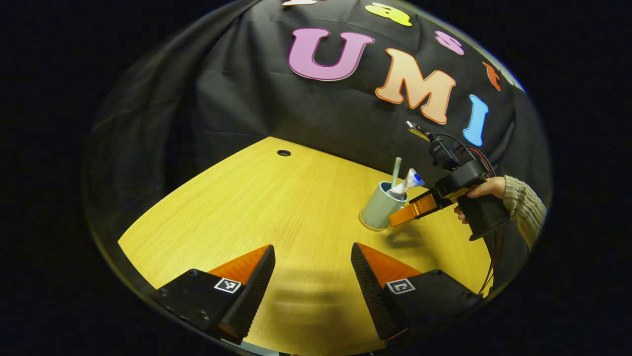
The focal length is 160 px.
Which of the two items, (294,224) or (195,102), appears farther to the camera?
(195,102)

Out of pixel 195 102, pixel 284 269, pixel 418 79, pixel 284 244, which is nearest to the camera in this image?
pixel 284 269

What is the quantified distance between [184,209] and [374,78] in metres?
0.68

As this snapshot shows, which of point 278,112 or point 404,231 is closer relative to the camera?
point 404,231

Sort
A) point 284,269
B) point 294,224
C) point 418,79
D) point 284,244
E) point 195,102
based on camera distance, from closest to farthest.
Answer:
point 284,269 < point 284,244 < point 294,224 < point 418,79 < point 195,102

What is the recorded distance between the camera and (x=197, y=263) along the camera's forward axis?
16.6 cm

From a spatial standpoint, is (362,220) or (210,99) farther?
(210,99)

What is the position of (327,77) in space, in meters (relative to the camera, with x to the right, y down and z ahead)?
(0.037, -0.402, 0.431)

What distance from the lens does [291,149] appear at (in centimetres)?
60.1

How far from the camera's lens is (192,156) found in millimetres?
583

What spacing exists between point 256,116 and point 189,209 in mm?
480

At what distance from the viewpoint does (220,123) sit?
0.53 metres

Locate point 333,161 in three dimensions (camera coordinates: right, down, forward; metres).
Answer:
(0.064, -0.086, 0.594)

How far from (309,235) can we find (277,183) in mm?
188

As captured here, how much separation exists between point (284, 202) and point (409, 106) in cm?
55.0

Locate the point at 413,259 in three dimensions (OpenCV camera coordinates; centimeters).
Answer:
(23.5, 21.5, 28.8)

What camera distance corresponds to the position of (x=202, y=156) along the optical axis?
1.956 feet

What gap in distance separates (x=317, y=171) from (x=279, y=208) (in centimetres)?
22.1

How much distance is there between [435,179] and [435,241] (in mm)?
337

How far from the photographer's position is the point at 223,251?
8.17 inches

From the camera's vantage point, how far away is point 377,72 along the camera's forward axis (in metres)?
0.38

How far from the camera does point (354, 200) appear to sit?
1.427 feet

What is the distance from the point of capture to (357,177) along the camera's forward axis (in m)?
0.55
